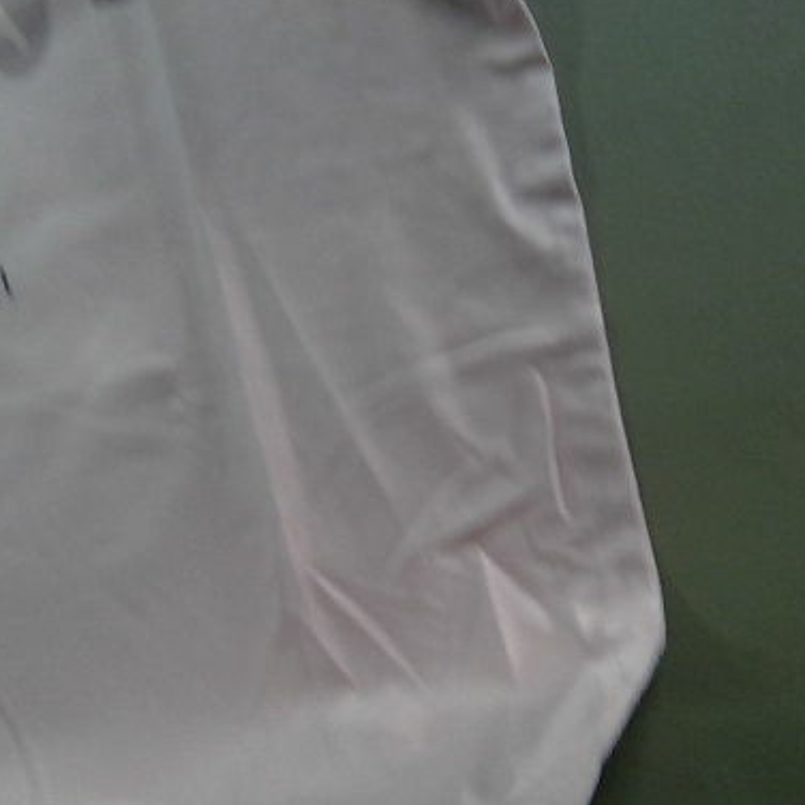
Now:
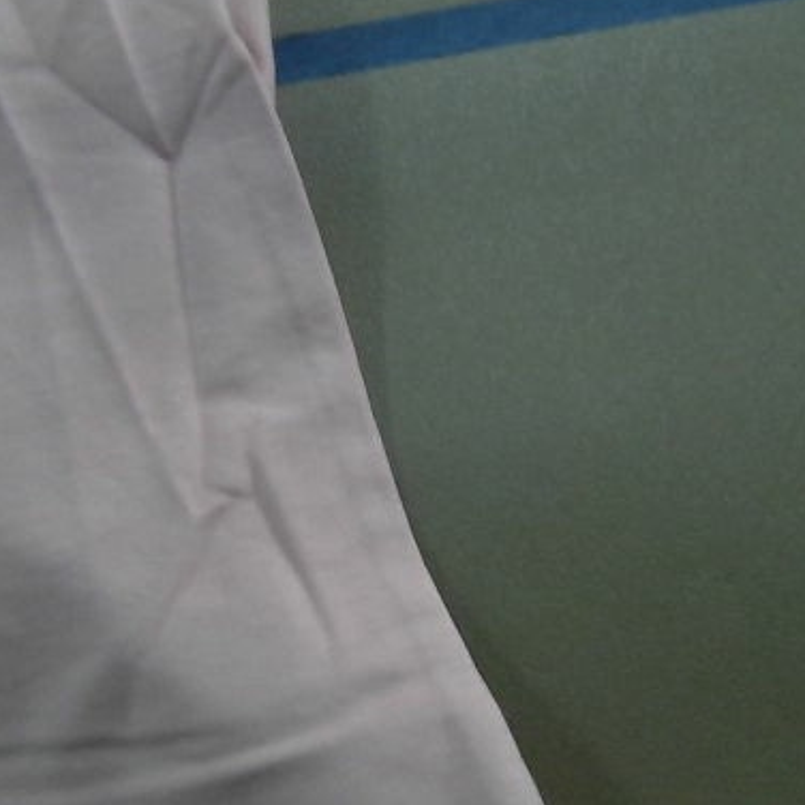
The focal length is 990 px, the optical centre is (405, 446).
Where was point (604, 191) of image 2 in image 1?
out of view
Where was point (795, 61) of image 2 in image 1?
out of view
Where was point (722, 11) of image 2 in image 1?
out of view
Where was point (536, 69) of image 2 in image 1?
out of view
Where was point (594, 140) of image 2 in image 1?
out of view
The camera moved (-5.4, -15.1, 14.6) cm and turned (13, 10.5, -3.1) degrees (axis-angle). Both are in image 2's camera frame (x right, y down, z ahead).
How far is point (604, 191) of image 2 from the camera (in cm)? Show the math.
In image 1: out of view, so can't triangulate
Estimated depth ≈ 18.7 cm
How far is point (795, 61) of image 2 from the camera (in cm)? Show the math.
In image 1: out of view, so can't triangulate
Estimated depth ≈ 18.8 cm
